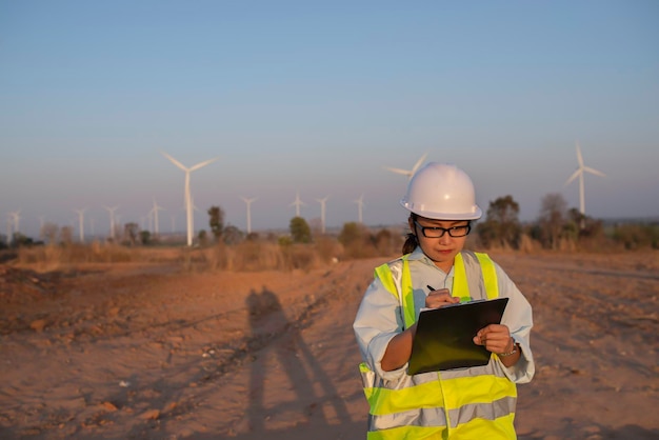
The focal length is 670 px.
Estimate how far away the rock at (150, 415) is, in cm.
678.9
